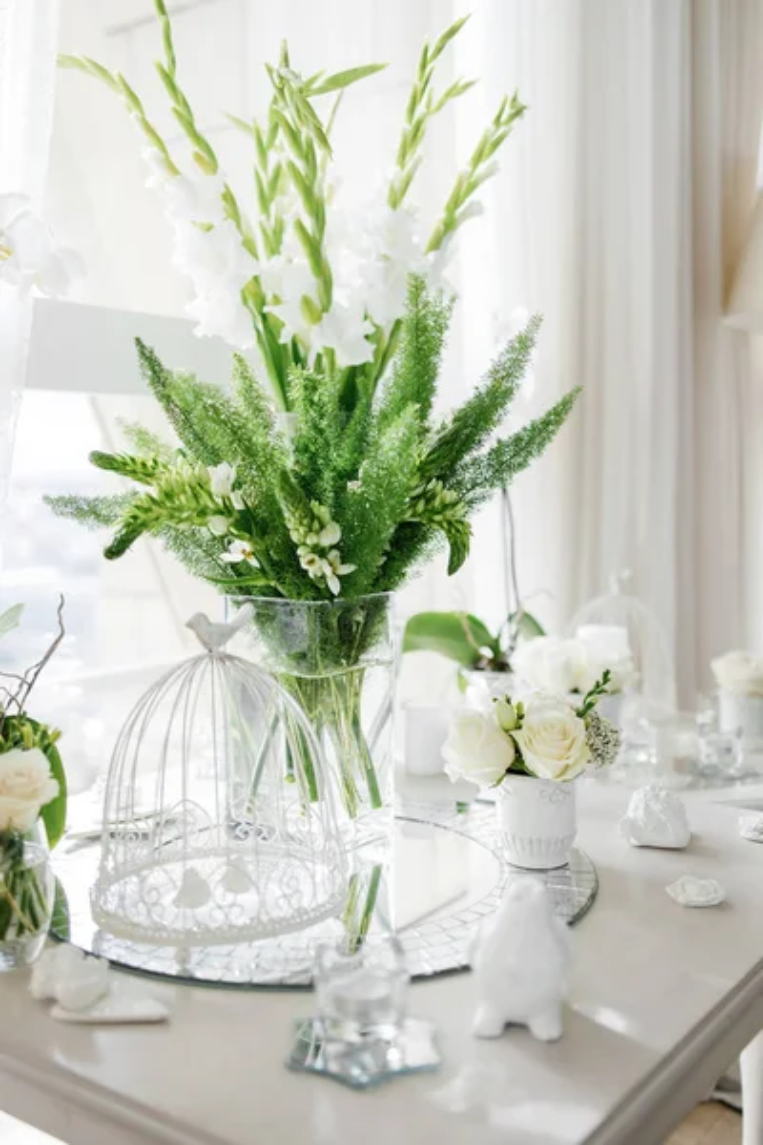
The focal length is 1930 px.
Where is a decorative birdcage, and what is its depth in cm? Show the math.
Pixel: (218, 811)
Opposite edges: (210, 941), (222, 624)
Size in the image = √((222 - 210)² + (941 - 624)²) = 317 px
Real size ≈ 29.2 cm
Distance = focal length × real size / size in the image = 1930 × 29.2 / 317 = 177.8 cm
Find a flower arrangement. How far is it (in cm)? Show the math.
Pixel: (330, 390)
Opposite edges: (285, 52), (353, 813)
Size in the image = √((353 - 285)² + (813 - 52)²) = 764 px
Real size ≈ 70.9 cm
Distance = focal length × real size / size in the image = 1930 × 70.9 / 764 = 179.1 cm
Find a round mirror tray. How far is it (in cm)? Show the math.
Pixel: (380, 899)
Opposite edges: (60, 937), (594, 869)
Size in the image = √((594 - 60)² + (937 - 869)²) = 538 px
Real size ≈ 48.5 cm
Distance = focal length × real size / size in the image = 1930 × 48.5 / 538 = 174.0 cm
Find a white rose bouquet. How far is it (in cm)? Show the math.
Pixel: (531, 739)
Opposite edges: (443, 752), (613, 728)
Size in the image = √((613 - 443)² + (752 - 728)²) = 172 px
Real size ≈ 15.5 cm
Distance = focal length × real size / size in the image = 1930 × 15.5 / 172 = 173.9 cm
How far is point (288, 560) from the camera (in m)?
1.78
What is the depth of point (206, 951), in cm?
162.0
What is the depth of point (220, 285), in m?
1.79
